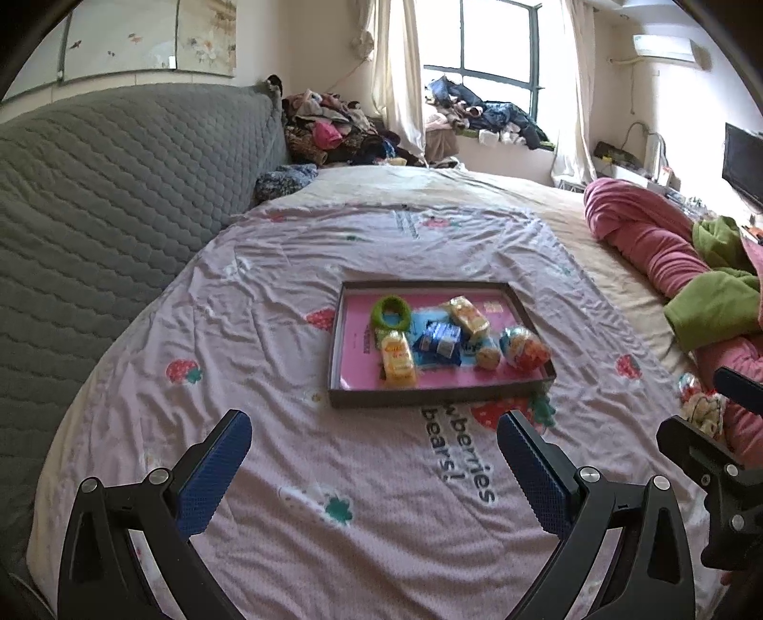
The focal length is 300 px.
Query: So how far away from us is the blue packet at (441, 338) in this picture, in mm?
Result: 403 millimeters.
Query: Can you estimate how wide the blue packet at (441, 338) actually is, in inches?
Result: 2.4 inches.
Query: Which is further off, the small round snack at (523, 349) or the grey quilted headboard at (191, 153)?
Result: The grey quilted headboard.
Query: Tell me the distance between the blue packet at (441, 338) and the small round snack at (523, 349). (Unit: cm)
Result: 11.6 centimeters.
